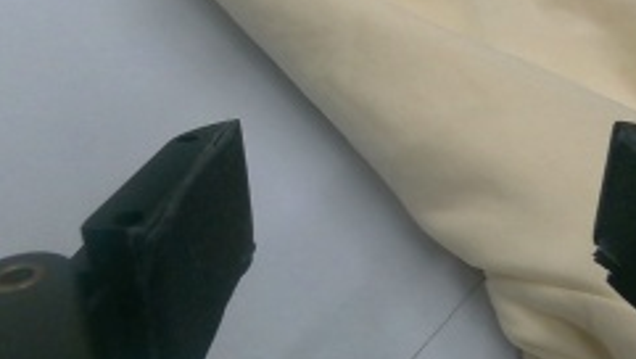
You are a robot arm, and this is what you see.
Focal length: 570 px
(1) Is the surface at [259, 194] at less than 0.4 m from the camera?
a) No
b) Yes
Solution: b
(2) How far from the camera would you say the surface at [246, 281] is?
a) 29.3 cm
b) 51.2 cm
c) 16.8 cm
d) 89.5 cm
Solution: c
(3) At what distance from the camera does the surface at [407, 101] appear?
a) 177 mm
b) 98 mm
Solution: a
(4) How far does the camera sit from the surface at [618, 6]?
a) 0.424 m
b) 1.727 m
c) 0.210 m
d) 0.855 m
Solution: c
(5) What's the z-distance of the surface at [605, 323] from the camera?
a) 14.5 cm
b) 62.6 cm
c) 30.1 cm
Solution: a
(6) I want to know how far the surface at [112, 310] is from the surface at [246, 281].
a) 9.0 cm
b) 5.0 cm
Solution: a
